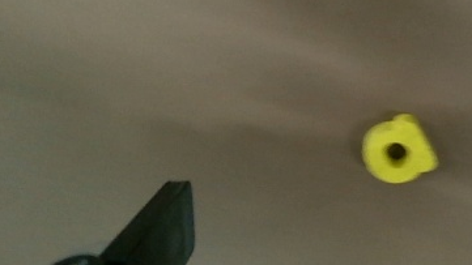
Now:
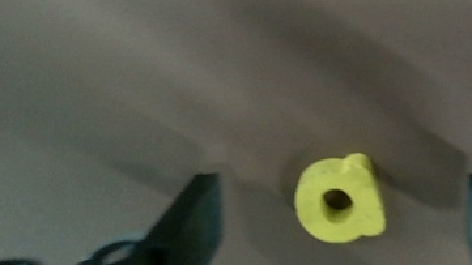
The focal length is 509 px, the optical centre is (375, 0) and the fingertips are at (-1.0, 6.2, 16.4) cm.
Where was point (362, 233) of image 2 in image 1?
[421, 170]
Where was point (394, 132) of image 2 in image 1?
[433, 97]
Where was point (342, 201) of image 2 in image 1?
[401, 150]
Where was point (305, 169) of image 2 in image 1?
[366, 131]
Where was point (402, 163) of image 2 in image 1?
[445, 118]
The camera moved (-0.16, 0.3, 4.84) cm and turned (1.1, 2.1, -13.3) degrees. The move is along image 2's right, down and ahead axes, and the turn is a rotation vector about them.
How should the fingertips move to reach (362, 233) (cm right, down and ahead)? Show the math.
In image 1: (421, 170)
Lens distortion: small
Without the rotation = (421, 170) rotated by (-1.1, -2.1, 13.3) degrees = (361, 185)
Parallax in y = 185 - 233 = -48 px
Pixels from centre = 185 - 0 = 185 px
Depth = (focal length * move down - pixels from centre * move ahead) / parallax = (509 * 0.3 - 185 * 4.84) / (-48) = (152.7 - 895.4) / (-48) = -742.7 / (-48) = 15.5 cm
Right of the camera = (x - centre x) * depth / focal length = (362 - 375) * 15.5 / 509 = -0.4 cm
Down from the camera = (y - centre y) * depth / focal length = (233 - 0) * 15.5 / 509 = 7.1 cm
From the fingertips = (right, down, depth) - fingertips = (-0.4, 7.1, 15.5) - (-1.0, 6.2, 16.4) = (0.6, 0.9, -0.9) cm
If I closed now, would that point be between the fingertips? yes
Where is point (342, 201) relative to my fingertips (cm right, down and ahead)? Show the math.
In image 1: (401, 150)
Lens distortion: small
Without the rotation = (401, 150) rotated by (-1.1, -2.1, 13.3) degrees = (346, 160)
Parallax in y = 160 - 201 = -41 px
Pixels from centre = 160 - 0 = 160 px
Depth = (focal length * move down - pixels from centre * move ahead) / parallax = (509 * 0.3 - 160 * 4.84) / (-41) = (152.7 - 774.4) / (-41) = -621.7 / (-41) = 15.2 cm
Right of the camera = (x - centre x) * depth / focal length = (342 - 375) * 15.2 / 509 = -1.0 cm
Down from the camera = (y - centre y) * depth / focal length = (201 - 0) * 15.2 / 509 = 6.0 cm
From the fingertips = (right, down, depth) - fingertips = (-1.0, 6.0, 15.2) - (-1.0, 6.2, 16.4) = (0.0, -0.2, -1.2) cm
If I closed now, would that point be between the fingertips? yes
